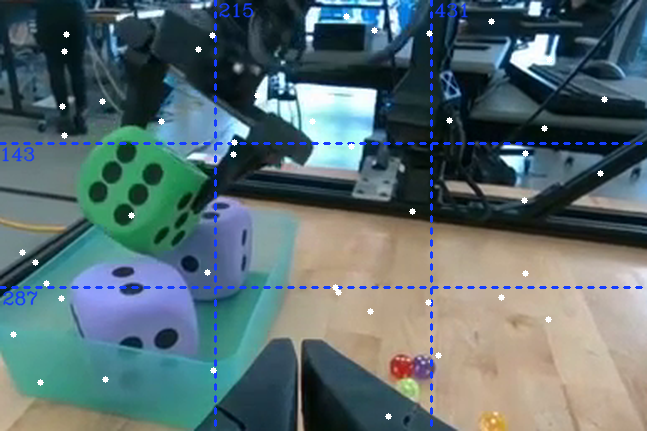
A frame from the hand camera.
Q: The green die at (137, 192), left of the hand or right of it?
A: left
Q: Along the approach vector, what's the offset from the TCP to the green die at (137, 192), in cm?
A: around 30.4 cm
